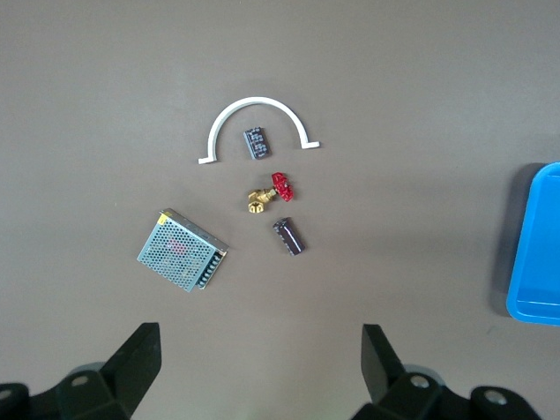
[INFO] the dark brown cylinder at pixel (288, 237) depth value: 22.5 in
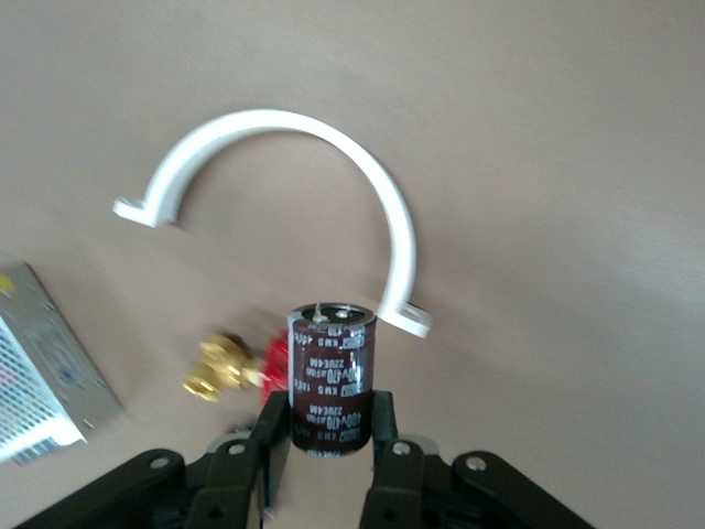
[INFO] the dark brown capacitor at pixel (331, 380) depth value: 5.5 in
